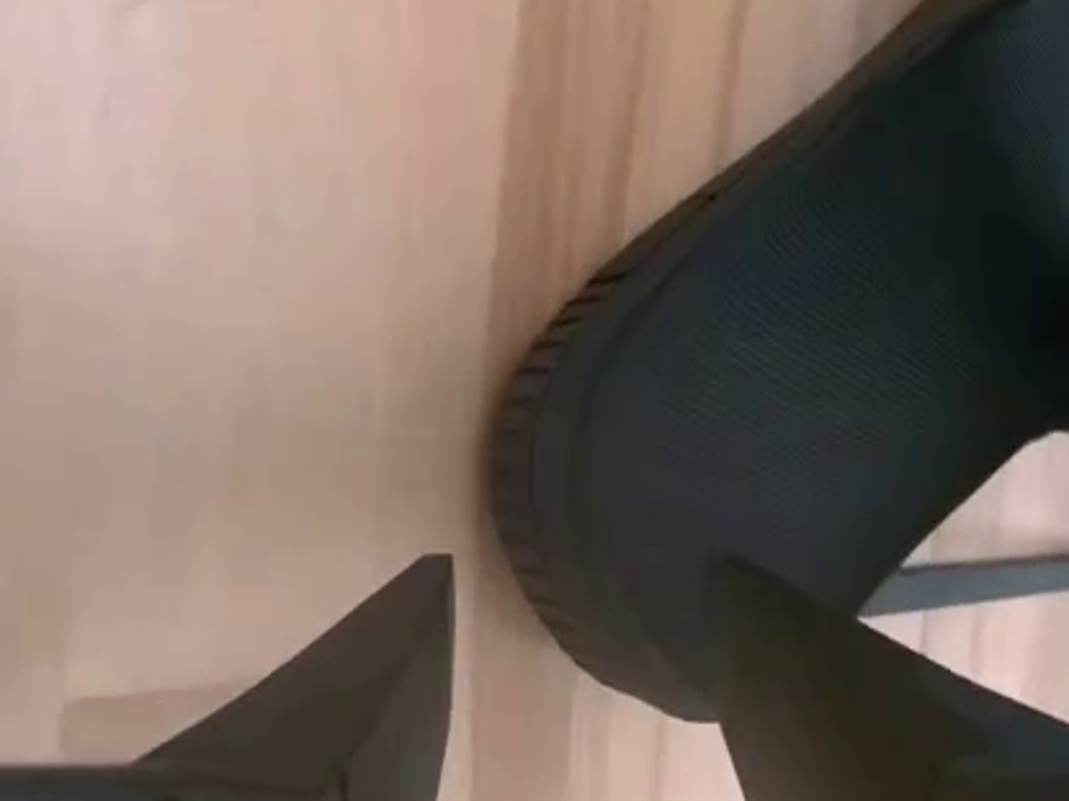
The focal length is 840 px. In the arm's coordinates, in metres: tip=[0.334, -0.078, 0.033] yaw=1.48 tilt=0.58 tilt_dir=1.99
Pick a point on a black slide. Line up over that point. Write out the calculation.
Black slide: pixel (967, 274)
Where the gripper would land: (442, 523)
Error right in the picture ≈ 0.126 m
Error up in the picture ≈ 0.050 m
Picture right, in the arm's axes = (cos(yaw), sin(yaw)) = (cos(1.48), sin(1.48)) = (0.091, 0.996)
Picture up, in the arm's axes = (-sin(yaw), cos(yaw)) = (-0.996, 0.091)
Move = error right · picture right + error up · picture up = 0.126 · (0.091, 0.996) + 0.050 · (-0.996, 0.091) = (-0.038, 0.130) m
New position = tip + move = (0.334, -0.078) + (-0.038, 0.130) = (0.296, 0.052) m
Distance to move = √((-0.038)² + 0.130²) = 0.135 m
Already lined up (within 0.02 m)? 0.135 ≥ 0.02, so no
